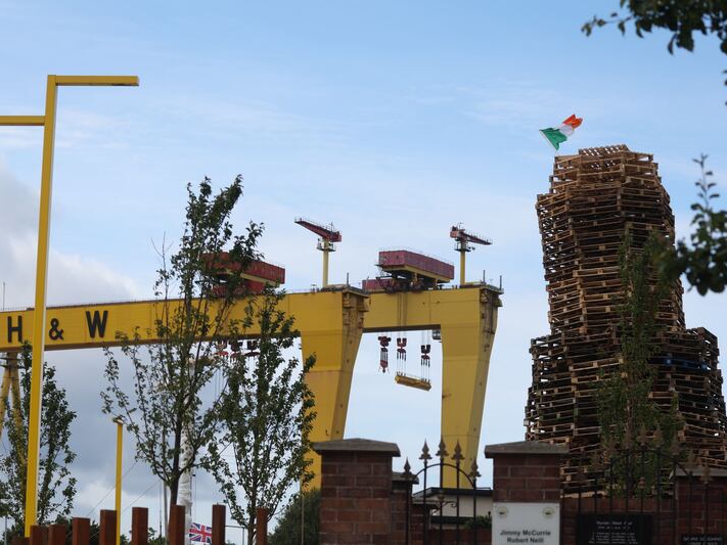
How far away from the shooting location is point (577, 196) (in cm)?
3558

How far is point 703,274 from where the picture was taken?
29.3ft

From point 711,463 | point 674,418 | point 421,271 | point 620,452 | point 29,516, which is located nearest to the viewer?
point 620,452

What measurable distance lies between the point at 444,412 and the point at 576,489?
13672 millimetres

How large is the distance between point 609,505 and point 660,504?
484 millimetres

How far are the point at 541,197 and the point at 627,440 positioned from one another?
2234 cm

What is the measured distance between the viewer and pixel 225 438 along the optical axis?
22.0 metres

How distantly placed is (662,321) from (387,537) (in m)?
22.2

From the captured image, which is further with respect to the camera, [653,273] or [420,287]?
[420,287]

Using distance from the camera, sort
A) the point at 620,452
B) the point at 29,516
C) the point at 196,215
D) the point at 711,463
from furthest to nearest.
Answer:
the point at 711,463 → the point at 196,215 → the point at 29,516 → the point at 620,452

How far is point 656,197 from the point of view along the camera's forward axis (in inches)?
1370

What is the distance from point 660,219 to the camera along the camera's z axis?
3478cm

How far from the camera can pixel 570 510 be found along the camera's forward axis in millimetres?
13359

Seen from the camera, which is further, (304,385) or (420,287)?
(420,287)

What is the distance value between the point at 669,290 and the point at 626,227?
3.95 m

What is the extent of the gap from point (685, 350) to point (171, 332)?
1746 cm

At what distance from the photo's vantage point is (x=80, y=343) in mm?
47611

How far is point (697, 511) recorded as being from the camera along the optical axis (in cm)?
1359

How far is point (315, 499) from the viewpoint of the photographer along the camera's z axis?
50703 mm

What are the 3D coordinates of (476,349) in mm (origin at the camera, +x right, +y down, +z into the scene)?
(3654, 2469, 45784)

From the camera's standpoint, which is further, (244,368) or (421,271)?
(421,271)

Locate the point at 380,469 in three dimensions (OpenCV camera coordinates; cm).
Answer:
(16, 184, 1330)

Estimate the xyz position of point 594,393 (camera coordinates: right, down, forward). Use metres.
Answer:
(5.07, 2.65, 31.21)
